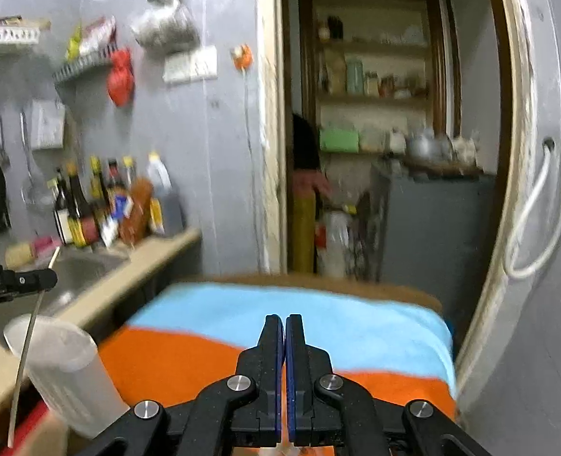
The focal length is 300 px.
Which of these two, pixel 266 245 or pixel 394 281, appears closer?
pixel 266 245

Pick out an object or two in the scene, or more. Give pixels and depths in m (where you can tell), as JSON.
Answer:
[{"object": "open doorway", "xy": [371, 140], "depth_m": 1.869}, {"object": "chopstick", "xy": [21, 370]}, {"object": "white plastic cup", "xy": [58, 371], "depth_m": 0.195}]

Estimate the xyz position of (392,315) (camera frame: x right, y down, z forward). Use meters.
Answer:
(0.186, 0.143, 0.447)

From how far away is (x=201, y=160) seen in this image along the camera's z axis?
2.700 ft

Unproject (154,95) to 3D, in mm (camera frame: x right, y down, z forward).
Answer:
(-383, -413, 784)

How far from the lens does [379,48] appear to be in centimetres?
167.6

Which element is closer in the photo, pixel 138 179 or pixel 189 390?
pixel 189 390

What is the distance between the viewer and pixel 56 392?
20.7 centimetres

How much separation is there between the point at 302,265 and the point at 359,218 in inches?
17.91

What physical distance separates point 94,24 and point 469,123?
5.947 feet

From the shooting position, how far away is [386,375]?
345mm

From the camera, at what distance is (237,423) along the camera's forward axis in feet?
0.200

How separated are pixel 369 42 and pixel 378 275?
1.504 m

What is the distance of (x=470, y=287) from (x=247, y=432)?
1389 millimetres

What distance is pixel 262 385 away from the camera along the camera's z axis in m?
0.075

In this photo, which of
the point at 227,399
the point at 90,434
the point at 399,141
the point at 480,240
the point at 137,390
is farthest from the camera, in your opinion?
the point at 399,141

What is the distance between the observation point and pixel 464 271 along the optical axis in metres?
1.104

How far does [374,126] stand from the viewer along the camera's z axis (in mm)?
1904
